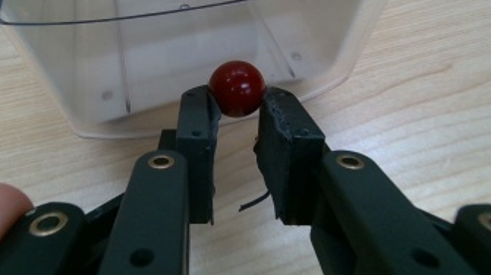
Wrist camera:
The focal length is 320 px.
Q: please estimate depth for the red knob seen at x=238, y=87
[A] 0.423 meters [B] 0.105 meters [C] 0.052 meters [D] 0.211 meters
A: B
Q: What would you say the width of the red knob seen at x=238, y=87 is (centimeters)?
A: 1.7 centimeters
